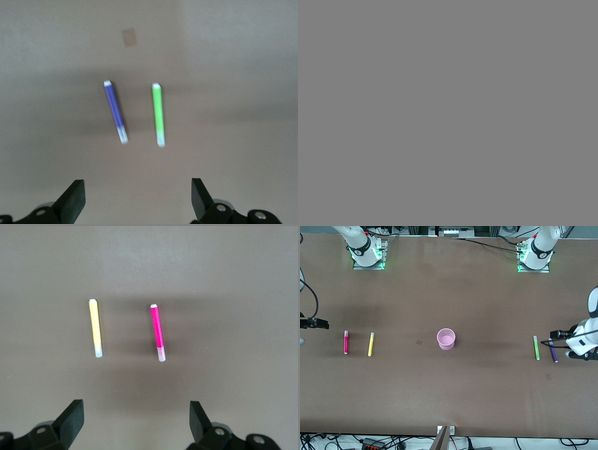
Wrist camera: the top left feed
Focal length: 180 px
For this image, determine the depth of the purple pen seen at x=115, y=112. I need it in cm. 36.8 cm.
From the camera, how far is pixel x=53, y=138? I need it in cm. 39.8 cm.
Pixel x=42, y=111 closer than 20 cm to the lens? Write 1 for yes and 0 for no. 0
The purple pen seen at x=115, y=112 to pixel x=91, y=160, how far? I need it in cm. 13.6 cm.
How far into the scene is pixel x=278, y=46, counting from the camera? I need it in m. 0.327 m.
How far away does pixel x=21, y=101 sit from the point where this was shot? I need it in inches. 14.6 in.
